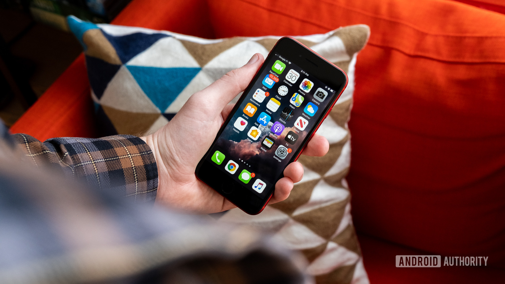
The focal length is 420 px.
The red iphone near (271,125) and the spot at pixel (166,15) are 17.5 centimeters apart.
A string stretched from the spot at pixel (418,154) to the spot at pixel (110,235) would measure 31.3 centimeters.
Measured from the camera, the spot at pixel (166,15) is 42.1 centimeters away.
